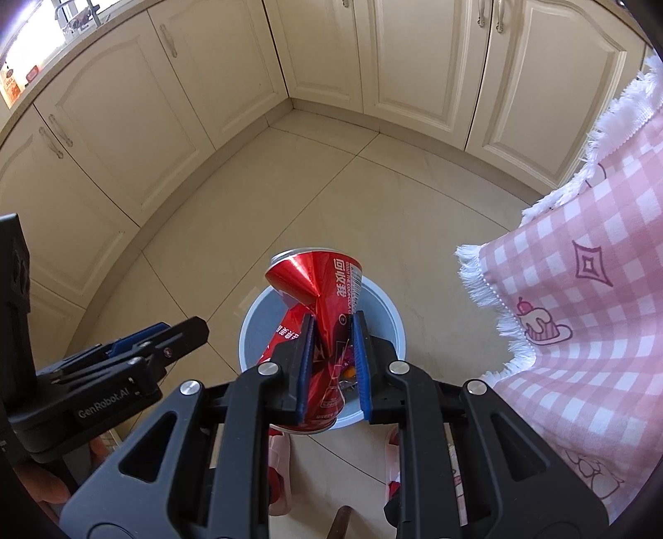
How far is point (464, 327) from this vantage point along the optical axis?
0.562 m

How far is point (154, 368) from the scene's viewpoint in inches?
3.48

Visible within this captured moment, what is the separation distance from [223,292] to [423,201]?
2.174 feet

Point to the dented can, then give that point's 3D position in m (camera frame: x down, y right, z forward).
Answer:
(319,282), at (0.013, -0.007, 0.122)

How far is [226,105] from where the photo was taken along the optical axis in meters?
0.809

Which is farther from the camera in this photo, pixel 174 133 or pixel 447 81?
pixel 174 133

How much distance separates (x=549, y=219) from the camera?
0.110m

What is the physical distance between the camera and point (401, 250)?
68.3 centimetres

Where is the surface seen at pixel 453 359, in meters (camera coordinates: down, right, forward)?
(0.249, 0.287, 0.531)

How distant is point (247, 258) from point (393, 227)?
1.437 ft

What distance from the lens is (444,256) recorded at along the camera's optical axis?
65.8 centimetres

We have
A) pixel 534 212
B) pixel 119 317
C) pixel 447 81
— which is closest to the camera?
pixel 534 212

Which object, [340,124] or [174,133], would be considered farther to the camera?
[340,124]

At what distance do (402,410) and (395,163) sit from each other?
87.8cm

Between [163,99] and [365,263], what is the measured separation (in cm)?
84.1

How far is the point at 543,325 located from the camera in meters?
0.134

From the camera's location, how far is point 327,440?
47.8cm

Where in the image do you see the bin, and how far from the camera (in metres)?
(385,307), 0.360 metres

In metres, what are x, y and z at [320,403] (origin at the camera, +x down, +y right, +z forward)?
(0.069, -0.006, 0.106)
